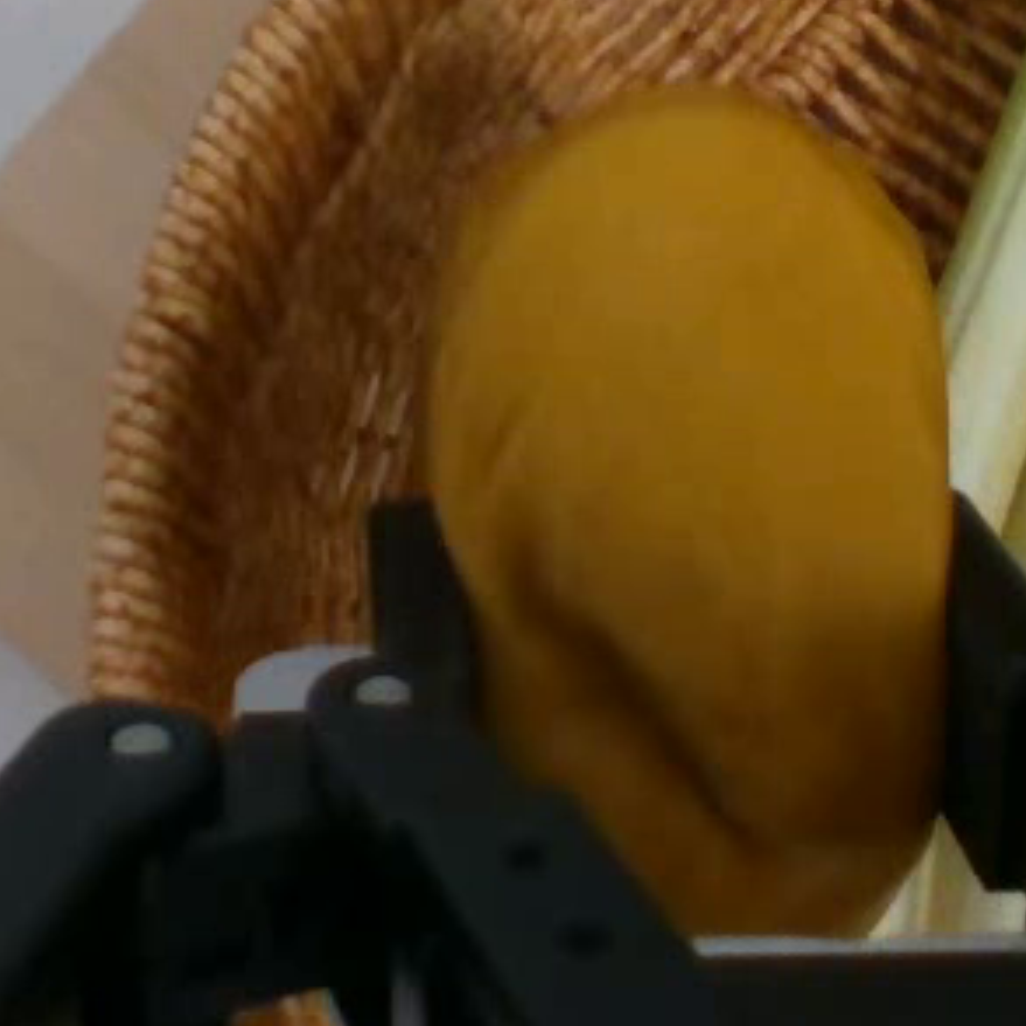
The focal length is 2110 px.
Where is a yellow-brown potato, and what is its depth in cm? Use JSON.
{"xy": [691, 495], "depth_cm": 16.5}
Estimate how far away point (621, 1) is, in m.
0.278
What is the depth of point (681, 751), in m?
0.166
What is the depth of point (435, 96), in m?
0.265
